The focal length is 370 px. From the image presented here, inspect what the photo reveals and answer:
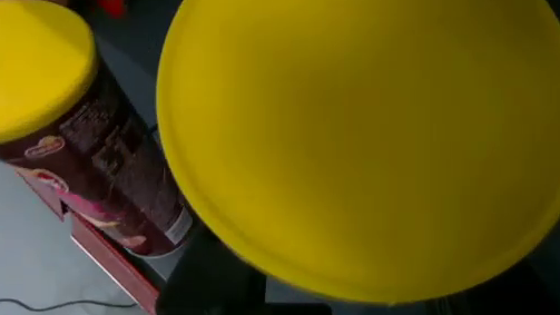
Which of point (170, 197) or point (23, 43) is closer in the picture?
point (23, 43)

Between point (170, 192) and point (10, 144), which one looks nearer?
point (10, 144)

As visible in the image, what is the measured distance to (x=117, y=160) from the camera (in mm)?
186

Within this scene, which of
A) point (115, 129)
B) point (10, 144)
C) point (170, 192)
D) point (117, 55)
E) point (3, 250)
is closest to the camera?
point (10, 144)

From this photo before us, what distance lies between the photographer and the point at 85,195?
0.607ft

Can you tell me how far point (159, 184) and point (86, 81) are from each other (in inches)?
4.00

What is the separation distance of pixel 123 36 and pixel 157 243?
281 millimetres

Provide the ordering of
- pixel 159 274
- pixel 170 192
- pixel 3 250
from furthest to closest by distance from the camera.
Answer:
pixel 3 250 > pixel 159 274 > pixel 170 192

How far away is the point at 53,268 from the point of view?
1216mm

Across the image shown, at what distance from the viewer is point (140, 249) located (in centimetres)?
28.5

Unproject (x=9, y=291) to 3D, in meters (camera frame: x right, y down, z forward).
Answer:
(-0.830, 0.410, 1.196)

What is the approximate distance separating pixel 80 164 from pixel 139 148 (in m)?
0.037

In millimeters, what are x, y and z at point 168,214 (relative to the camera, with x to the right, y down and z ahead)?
(-77, 40, 262)

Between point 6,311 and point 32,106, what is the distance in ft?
4.478

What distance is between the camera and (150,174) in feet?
0.724

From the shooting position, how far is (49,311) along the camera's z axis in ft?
3.847

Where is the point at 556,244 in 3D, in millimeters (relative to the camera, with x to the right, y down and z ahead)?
(253, 80, 318)

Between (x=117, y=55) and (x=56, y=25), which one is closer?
(x=56, y=25)

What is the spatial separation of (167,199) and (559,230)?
34.5 centimetres

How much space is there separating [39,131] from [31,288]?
1.323 meters

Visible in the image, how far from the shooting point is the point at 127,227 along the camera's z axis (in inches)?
9.35

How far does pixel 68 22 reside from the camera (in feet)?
0.502

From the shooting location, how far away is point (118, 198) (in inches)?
8.07
